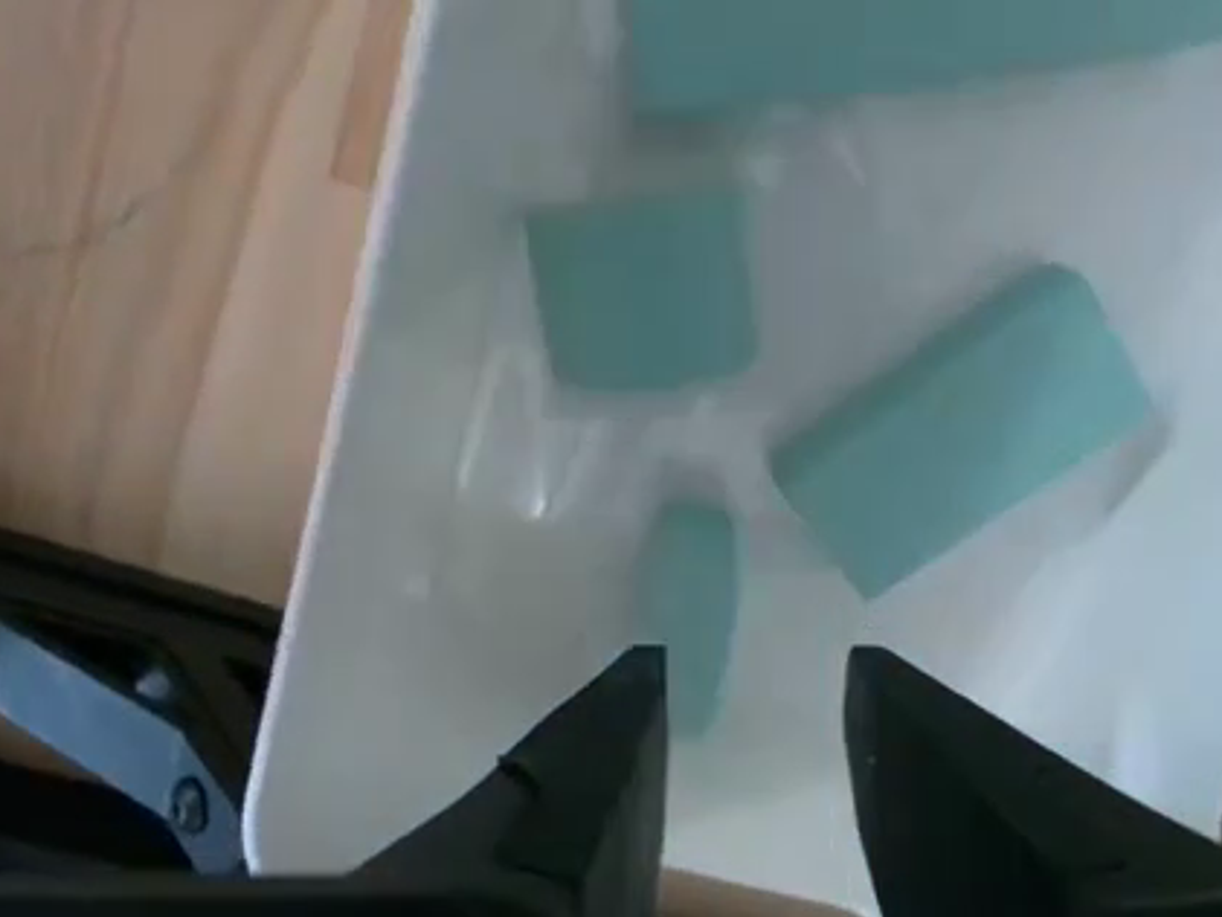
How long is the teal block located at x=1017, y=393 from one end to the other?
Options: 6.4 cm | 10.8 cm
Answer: 6.4 cm
